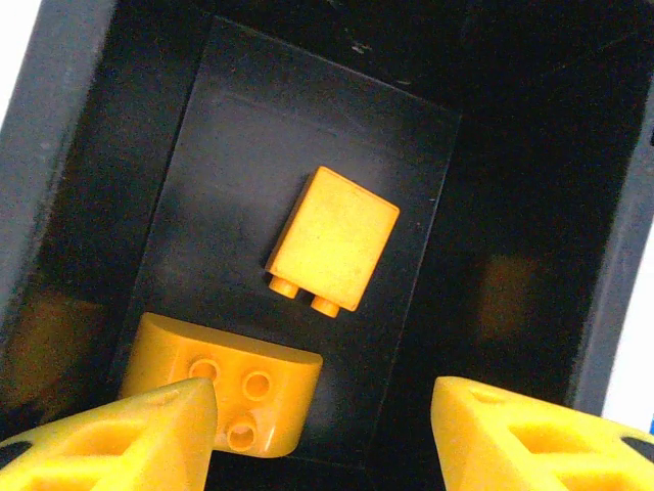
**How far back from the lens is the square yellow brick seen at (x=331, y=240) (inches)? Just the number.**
5.2

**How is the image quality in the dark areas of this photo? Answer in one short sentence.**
The dark areas look grainy, with visible image noise.

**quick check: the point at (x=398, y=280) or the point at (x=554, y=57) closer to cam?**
point at (x=554, y=57)

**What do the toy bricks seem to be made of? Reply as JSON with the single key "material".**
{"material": "plastic"}

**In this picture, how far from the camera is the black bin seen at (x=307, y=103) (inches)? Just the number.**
5.4

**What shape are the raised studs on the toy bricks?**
Round, hollow cylinders

